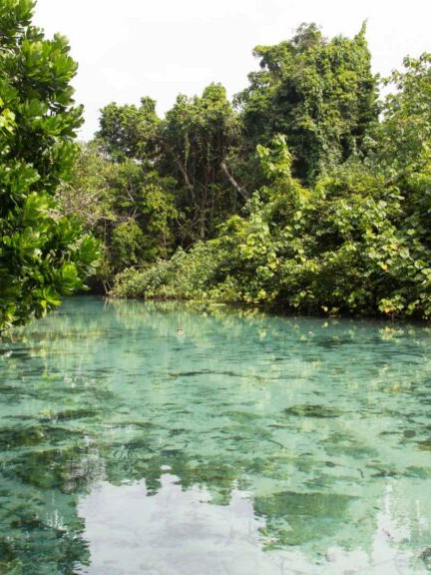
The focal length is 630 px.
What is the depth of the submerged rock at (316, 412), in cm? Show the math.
Endpoints: (284, 409), (342, 413)
Real size ≈ 38.4 cm
Apparent size = √((342 − 284)² + (413 − 409)²) = 58 px
Depth = focal length × real size / apparent size = 630 × 38.4 / 58 = 417.1 cm
